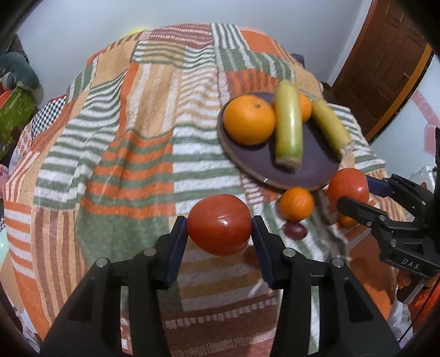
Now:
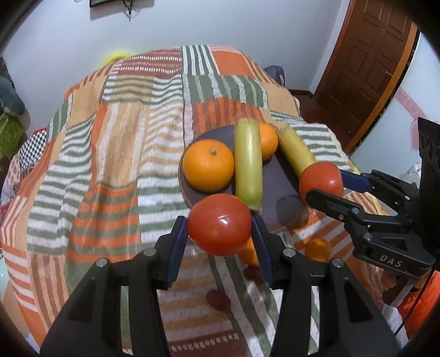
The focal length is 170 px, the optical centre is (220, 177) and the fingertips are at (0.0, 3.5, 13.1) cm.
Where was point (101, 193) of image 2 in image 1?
[131, 140]
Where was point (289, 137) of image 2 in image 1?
[322, 107]
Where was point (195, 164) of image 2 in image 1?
[238, 115]
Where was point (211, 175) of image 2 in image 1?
[255, 125]
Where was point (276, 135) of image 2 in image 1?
[310, 104]
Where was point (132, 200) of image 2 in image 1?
[166, 147]
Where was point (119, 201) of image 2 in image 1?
[150, 150]
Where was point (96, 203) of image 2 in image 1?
[125, 149]
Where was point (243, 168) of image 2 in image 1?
[286, 122]
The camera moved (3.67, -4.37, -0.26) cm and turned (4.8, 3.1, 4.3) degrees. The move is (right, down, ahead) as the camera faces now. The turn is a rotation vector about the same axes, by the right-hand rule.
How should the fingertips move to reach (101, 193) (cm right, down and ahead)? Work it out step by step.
In image 1: (131, 140)
Lens distortion: too large to triangulate
Estimated depth ≈ 19.0 cm
Right of the camera ≈ -16.3 cm
Down from the camera ≈ 2.2 cm
Offset = (right, down, depth) - fingertips = (-16.3, 2.2, 19.0) - (0.0, 3.5, 13.1) = (-16.3, -1.3, 5.9) cm
Would closing now pinch that exact spot? no
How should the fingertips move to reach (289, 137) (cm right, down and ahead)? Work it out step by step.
In image 1: (322, 107)
Lens distortion: too large to triangulate
Estimated depth ≈ 23.5 cm
Right of the camera ≈ 10.3 cm
Down from the camera ≈ -6.0 cm
Offset = (right, down, depth) - fingertips = (10.3, -6.0, 23.5) - (0.0, 3.5, 13.1) = (10.3, -9.5, 10.4) cm
Would closing now pinch that exact spot? no
